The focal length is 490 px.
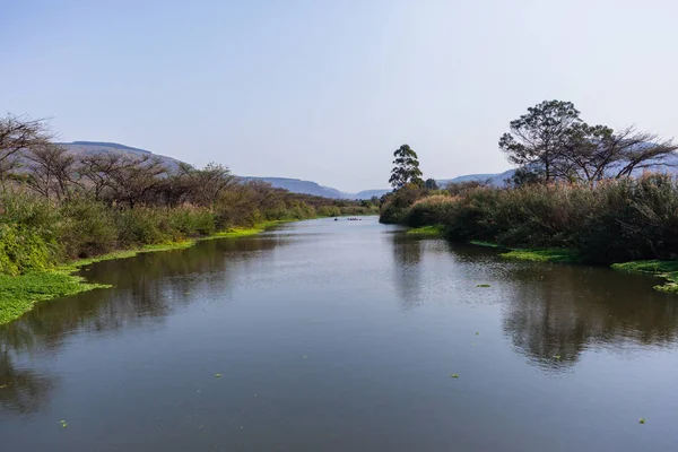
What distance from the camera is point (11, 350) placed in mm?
7965

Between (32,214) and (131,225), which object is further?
(131,225)

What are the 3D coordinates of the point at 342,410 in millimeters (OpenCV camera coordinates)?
(44, 2071, 5441)

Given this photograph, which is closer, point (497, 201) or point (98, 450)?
point (98, 450)

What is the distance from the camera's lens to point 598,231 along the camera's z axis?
15805 millimetres

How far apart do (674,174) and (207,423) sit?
53.6ft

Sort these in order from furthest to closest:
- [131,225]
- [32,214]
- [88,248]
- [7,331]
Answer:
[131,225] > [88,248] > [32,214] > [7,331]

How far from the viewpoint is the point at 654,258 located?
14.5m

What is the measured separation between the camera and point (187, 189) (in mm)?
38844

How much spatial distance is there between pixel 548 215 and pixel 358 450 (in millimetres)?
18131

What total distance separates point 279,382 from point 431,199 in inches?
1614

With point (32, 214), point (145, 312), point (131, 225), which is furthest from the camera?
point (131, 225)

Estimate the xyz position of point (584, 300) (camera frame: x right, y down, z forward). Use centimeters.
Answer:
(535, 161, 1056)

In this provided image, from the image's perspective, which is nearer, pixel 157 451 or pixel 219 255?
pixel 157 451

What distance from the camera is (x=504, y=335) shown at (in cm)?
825

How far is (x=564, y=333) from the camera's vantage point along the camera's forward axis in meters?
8.17

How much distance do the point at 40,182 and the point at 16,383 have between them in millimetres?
30475

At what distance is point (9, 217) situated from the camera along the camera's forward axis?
48.0ft

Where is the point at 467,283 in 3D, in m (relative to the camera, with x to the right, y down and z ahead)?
(3.49, 1.55, 13.20)

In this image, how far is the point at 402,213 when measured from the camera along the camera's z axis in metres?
54.7

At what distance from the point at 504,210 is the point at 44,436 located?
22347mm

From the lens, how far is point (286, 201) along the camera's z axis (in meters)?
78.0

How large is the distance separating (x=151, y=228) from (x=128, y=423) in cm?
2281
